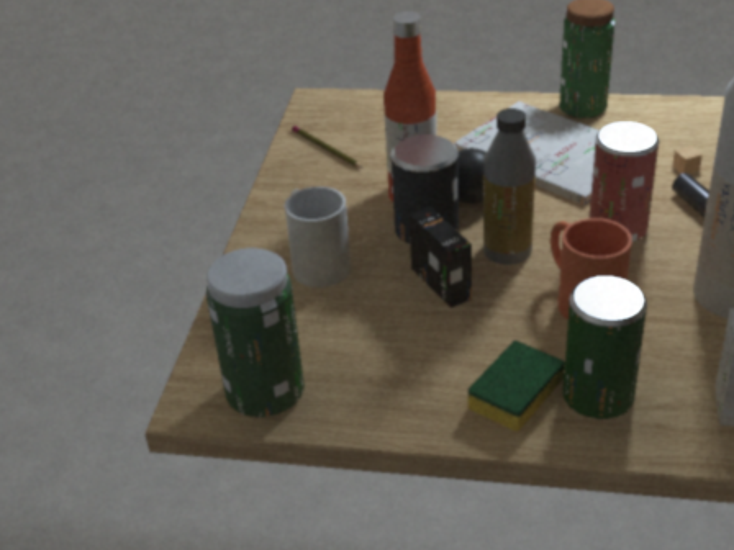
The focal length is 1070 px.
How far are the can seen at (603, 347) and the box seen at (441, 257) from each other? approx 0.23 m
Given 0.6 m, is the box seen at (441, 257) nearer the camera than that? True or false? False
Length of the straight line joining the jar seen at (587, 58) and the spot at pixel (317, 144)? Approximately 0.36 m.
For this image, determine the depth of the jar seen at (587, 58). Estimated at 1.36 m.
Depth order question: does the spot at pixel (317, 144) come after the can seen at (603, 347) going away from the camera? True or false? True
